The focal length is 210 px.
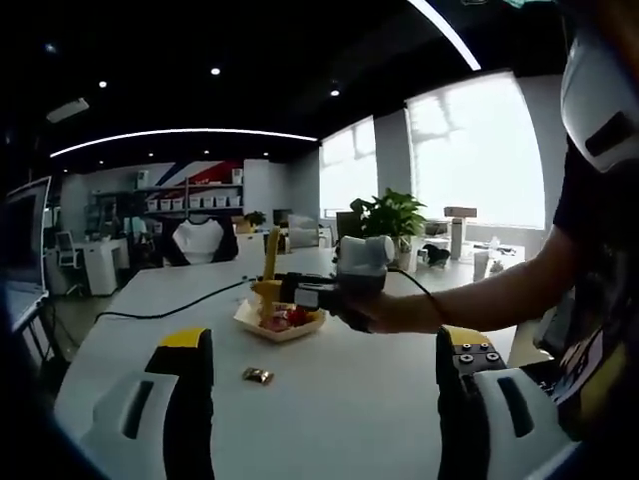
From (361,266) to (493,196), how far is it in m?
2.309

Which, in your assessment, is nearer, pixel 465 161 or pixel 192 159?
pixel 465 161

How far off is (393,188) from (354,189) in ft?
2.944

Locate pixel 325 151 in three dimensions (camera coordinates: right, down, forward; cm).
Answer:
(1.5, -180.4, 413.6)

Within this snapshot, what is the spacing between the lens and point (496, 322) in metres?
0.179

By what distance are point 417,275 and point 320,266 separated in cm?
43.3

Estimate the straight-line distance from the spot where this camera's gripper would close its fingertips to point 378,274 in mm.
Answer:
157

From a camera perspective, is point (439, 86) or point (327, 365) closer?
point (327, 365)

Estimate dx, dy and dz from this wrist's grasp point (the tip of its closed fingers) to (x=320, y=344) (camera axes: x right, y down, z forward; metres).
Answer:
(-0.005, 0.144, 0.226)

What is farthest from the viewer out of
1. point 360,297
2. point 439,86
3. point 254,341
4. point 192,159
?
point 192,159

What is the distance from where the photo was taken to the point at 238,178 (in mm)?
4615

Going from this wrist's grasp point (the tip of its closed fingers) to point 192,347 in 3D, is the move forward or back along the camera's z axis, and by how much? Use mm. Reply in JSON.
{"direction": "back", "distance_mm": 53}

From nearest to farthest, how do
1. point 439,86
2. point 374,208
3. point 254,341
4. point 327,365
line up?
point 327,365
point 254,341
point 374,208
point 439,86

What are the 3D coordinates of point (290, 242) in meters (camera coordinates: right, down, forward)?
(-0.472, 0.059, 2.796)

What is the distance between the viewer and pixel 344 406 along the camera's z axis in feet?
0.658

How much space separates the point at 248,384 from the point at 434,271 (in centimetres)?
80.6

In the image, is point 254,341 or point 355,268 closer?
point 355,268

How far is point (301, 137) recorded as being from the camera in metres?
3.715

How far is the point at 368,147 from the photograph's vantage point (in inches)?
124.48

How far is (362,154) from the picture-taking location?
329.6 centimetres

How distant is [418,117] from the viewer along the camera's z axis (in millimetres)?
2282

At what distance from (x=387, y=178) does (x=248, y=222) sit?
211.6 cm

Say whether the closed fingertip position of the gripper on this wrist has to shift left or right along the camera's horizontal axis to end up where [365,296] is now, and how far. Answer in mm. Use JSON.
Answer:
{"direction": "right", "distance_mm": 55}

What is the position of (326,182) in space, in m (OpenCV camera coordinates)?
(0.035, -1.134, 4.200)

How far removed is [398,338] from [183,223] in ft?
3.908

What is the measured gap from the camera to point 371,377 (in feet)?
0.833

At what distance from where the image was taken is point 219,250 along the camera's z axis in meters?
1.091
